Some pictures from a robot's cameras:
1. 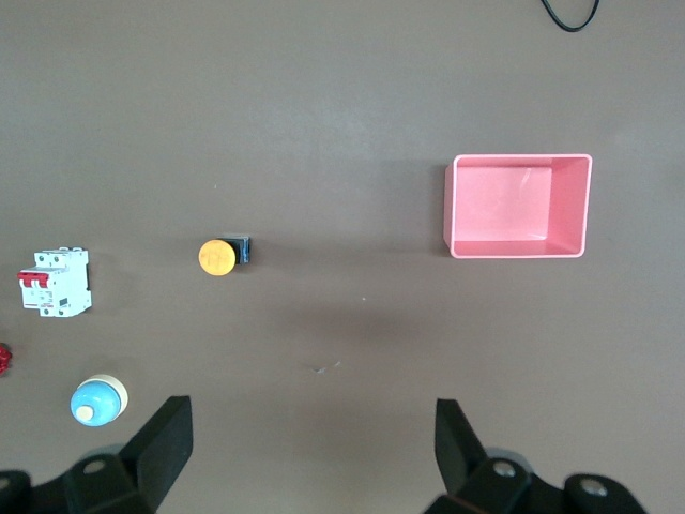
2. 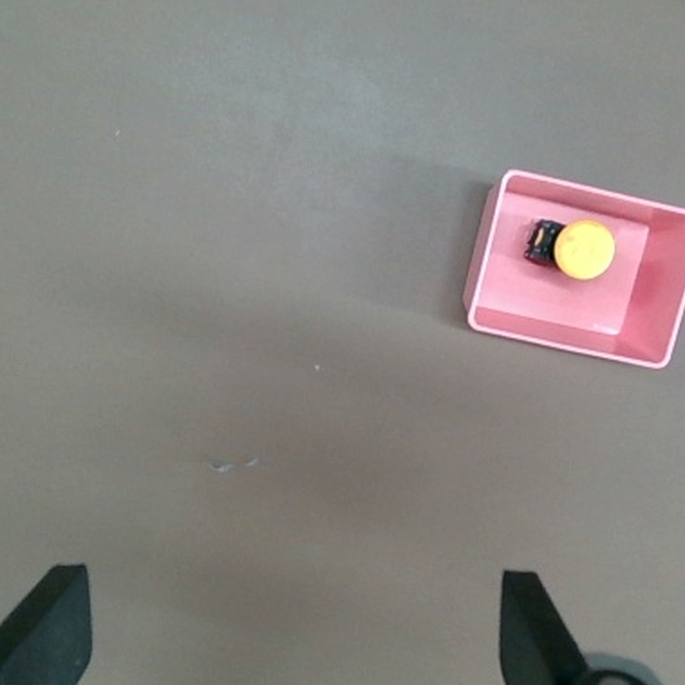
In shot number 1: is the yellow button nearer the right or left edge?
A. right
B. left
B
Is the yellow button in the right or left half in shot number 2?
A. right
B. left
A
